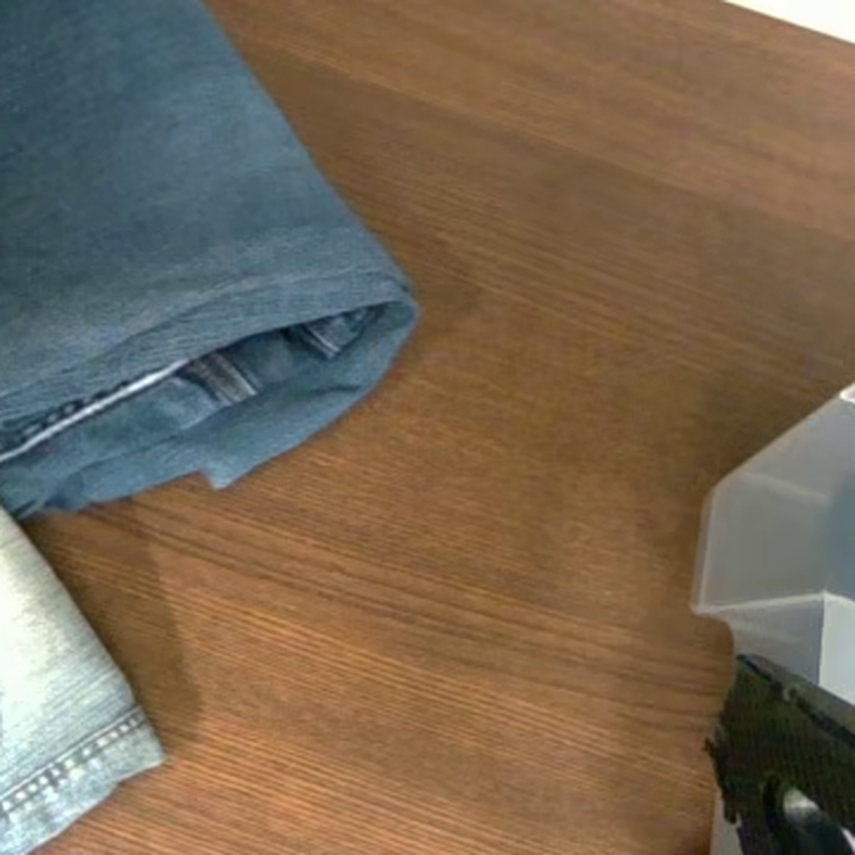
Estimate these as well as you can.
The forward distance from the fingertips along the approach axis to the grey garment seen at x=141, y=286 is 21.7cm.
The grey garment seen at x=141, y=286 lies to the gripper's left.
